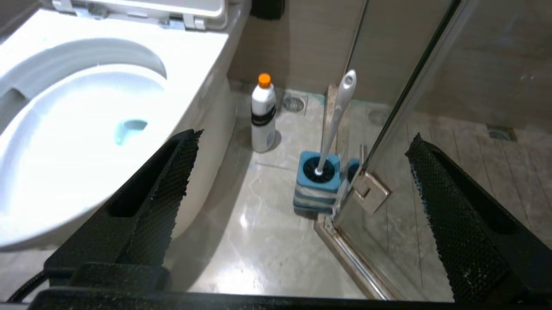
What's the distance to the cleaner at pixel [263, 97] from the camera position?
72.1 cm
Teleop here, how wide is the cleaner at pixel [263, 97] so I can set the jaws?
6.9 cm
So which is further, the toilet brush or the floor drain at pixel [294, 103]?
the floor drain
